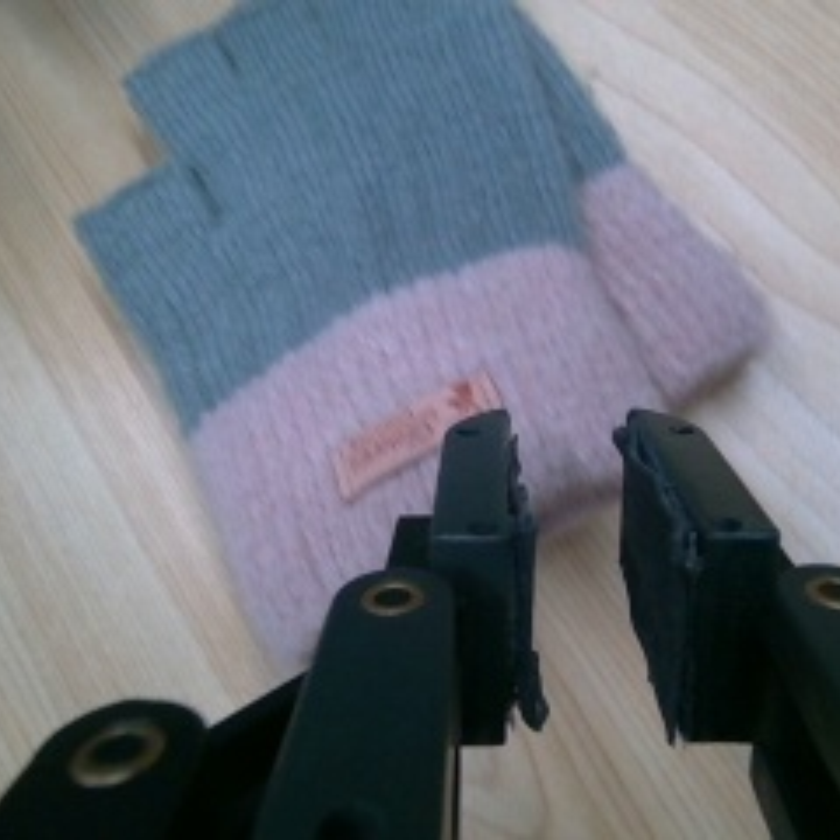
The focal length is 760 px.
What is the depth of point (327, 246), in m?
0.17
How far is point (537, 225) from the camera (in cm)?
16.3
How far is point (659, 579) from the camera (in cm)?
8.3
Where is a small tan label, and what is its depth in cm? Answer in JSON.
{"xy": [397, 442], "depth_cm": 14.4}
